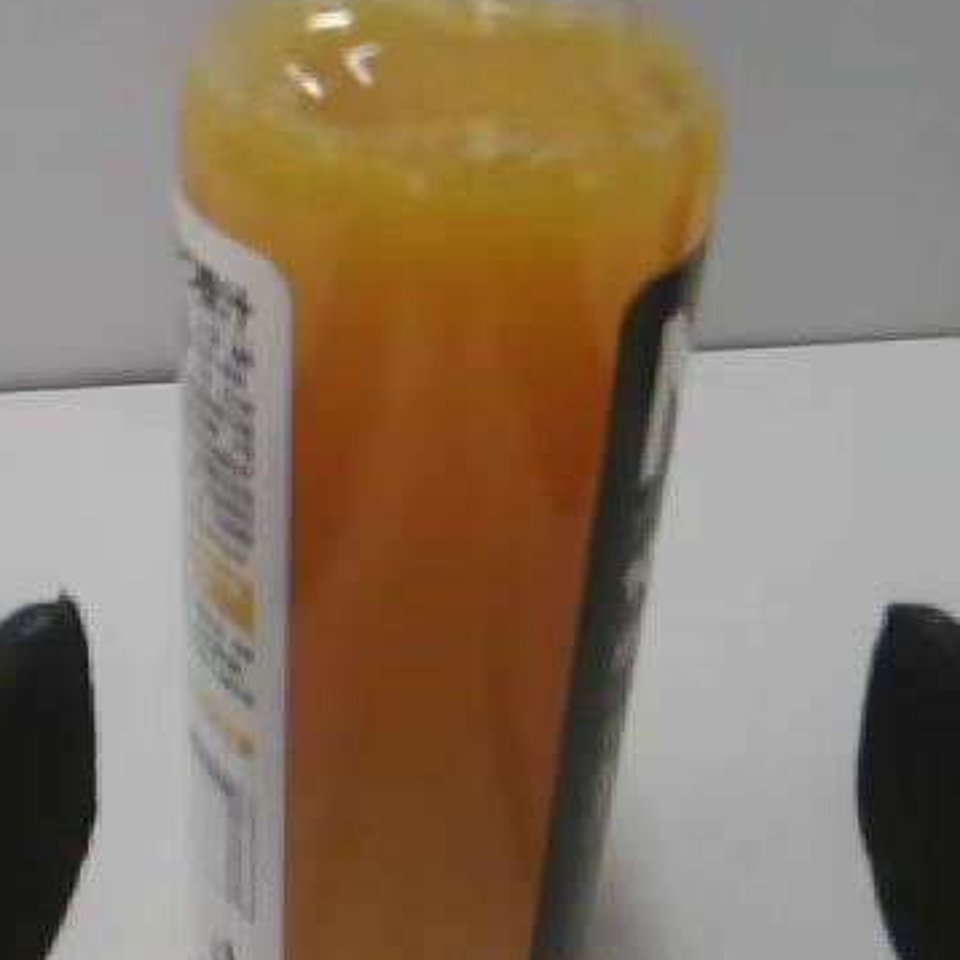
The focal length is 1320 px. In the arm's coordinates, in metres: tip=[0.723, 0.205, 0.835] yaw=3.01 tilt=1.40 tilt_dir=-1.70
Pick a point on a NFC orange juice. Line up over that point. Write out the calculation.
NFC orange juice: at (441, 551)
Where the gripper would land: (459, 920)
Gap right in the picture: about -0.004 m
Gap up in the picture: about 0.006 m
Picture right, in the arm's axes = (cos(yaw), sin(yaw)) = (cos(3.01), sin(3.01)) = (-0.991, 0.131)
Picture up, in the arm's axes = (-sin(yaw), cos(yaw)) = (-0.131, -0.991)
Move = gap right * picture right + gap up * picture up = -0.004 * (-0.991, 0.131) + 0.006 * (-0.131, -0.991) = (0.003, -0.006) m
New position = tip + move = (0.723, 0.205) + (0.003, -0.006) = (0.726, 0.199) m
Distance to move = sqrt(0.003^2 + (-0.006)^2) = 0.007 m
Lined up already (within 0.02 m)? 0.007 < 0.02, so yes
